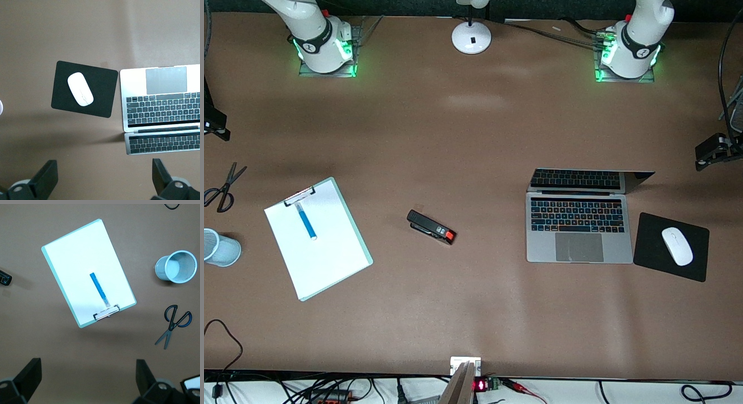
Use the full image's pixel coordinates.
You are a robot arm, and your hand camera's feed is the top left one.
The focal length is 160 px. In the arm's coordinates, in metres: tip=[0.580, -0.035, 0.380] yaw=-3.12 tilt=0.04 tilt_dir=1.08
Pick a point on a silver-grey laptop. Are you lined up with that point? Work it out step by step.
Silver-grey laptop: pixel (166, 98)
Where the gripper would land: (115, 106)
Offset right in the picture: about 0.173 m
Offset up in the picture: about 0.026 m
Picture right, in the arm's axes = (cos(yaw), sin(yaw)) = (cos(-3.12), sin(-3.12)) = (-1.000, -0.022)
Picture up, in the arm's axes = (-sin(yaw), cos(yaw)) = (0.022, -1.000)
Move = offset right * picture right + offset up * picture up = 0.173 * (-1.000, -0.022) + 0.026 * (0.022, -1.000) = (-0.172, -0.030) m
Target = tip + move = (0.580, -0.035) + (-0.172, -0.030) = (0.408, -0.065) m
Distance to move = sqrt((-0.172)^2 + (-0.030)^2) = 0.175 m
Lined up (within 0.02 m)? 0.175 >= 0.02, so no
